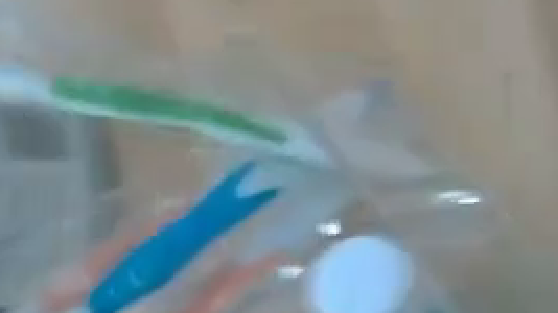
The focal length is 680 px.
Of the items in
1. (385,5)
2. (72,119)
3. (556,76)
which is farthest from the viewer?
(72,119)

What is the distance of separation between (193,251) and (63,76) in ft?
0.617

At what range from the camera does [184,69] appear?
289 millimetres

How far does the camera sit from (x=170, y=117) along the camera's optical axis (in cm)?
17.9

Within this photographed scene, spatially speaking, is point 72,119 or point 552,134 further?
point 72,119

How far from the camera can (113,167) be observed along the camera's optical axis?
31.1cm

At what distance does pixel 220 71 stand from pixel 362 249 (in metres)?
0.146

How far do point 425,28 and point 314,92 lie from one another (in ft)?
0.154

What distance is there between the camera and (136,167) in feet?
1.007

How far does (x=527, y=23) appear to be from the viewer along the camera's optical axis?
208 mm

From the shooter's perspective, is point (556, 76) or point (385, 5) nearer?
point (556, 76)

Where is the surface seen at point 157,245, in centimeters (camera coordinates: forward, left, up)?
(17.6, 3.2, -2.3)

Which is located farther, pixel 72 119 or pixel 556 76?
pixel 72 119

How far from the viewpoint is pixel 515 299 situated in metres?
0.208

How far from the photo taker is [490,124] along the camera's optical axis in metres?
0.214

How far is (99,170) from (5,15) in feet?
0.383

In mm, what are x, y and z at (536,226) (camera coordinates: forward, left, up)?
(205, -79, -22)

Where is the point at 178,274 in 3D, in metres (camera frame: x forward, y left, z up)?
(0.175, 0.026, -0.031)

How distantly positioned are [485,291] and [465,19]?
8.7 cm

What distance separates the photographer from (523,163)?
0.208 m

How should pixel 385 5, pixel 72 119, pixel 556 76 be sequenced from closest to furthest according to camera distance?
pixel 556 76, pixel 385 5, pixel 72 119

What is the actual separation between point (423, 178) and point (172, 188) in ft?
0.381

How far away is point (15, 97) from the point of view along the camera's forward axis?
287 mm
